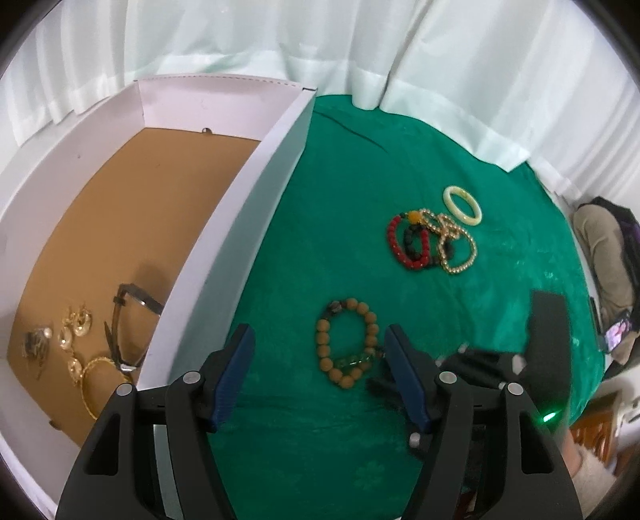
Q1. Point to the green cloth.
A1. (303, 248)

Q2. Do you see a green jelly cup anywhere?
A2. no

Q3. Tell me the distance from the viewpoint to the spot at (501, 207). In millimetres, please.
A3. 403 mm

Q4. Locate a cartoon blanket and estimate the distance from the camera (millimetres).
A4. I can't see the cartoon blanket here.

